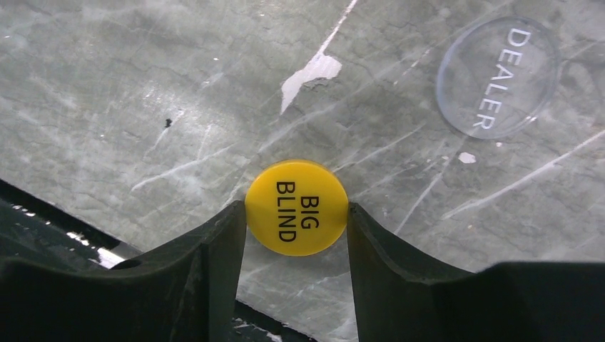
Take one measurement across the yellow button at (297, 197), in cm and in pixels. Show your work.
Real size ~ 4.9 cm
Edge pixels: (297, 159), (297, 256)
Size in pixels = 256 - 159 = 97 px
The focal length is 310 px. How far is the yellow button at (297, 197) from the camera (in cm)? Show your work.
Depth = focal length * real size / size in pixels = 310 * 4.9 / 97 = 15.7 cm
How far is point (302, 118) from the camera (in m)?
0.139
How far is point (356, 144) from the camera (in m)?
0.143
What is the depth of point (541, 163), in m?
0.147
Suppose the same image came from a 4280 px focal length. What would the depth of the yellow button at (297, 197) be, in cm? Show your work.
Depth = focal length * real size / size in pixels = 4280 * 4.9 / 97 = 216.2 cm
